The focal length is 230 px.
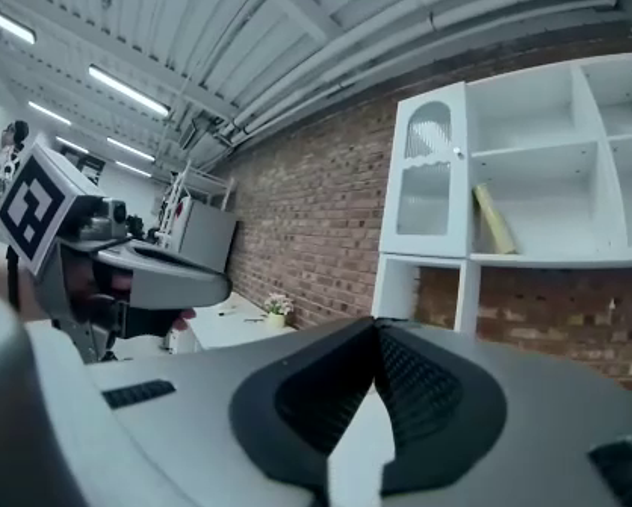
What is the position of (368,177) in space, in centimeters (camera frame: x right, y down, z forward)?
(30.7, -45.6, 130.2)

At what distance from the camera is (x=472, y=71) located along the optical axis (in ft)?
2.706

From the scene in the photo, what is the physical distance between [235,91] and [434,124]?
276.1 cm

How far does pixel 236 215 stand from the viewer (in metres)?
2.720

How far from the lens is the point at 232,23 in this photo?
1.422m

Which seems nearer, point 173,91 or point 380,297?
point 380,297

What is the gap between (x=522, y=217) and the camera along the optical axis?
59.7 cm

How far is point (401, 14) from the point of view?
763 millimetres

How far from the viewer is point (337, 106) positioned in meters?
1.713

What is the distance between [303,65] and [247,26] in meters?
0.777

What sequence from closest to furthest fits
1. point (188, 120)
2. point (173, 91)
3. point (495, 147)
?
point (495, 147) < point (173, 91) < point (188, 120)

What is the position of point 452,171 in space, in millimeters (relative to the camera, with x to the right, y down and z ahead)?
(420, -246, 589)

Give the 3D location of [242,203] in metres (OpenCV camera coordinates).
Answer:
(-0.873, -0.560, 2.674)

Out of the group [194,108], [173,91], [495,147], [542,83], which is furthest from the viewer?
[194,108]

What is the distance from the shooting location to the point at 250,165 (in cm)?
281.4

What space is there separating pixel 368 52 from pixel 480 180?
47.38 inches

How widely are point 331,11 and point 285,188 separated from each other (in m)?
1.525

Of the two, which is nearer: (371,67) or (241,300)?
(371,67)

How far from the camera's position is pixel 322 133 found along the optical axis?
1.777 m

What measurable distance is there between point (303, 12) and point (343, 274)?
5.940ft

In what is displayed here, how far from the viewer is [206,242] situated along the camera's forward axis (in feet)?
7.735

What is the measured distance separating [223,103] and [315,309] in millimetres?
2885

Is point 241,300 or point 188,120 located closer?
point 241,300
